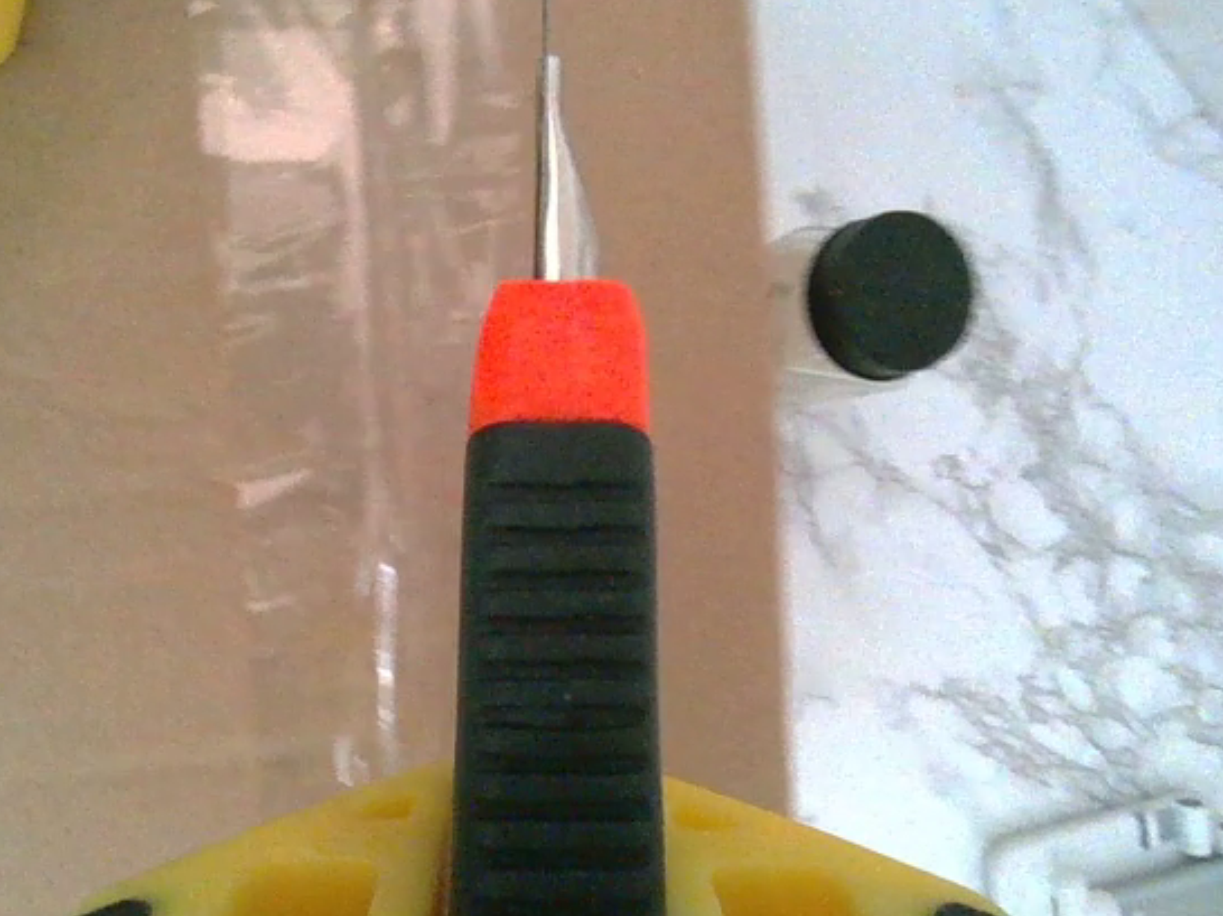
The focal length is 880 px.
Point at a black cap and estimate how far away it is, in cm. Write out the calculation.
Position in the image: (888, 290)
Endpoints: (811, 321), (968, 269)
Size in pixels = √((968 − 811)² + (321 − 269)²) = 165 px
Physical size ≈ 4.2 cm
Depth = focal length × physical size ÷ size in pixels = 880 × 4.2 ÷ 165 = 22.4 cm
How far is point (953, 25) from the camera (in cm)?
34.8
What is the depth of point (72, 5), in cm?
12.8
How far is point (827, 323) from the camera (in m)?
0.23
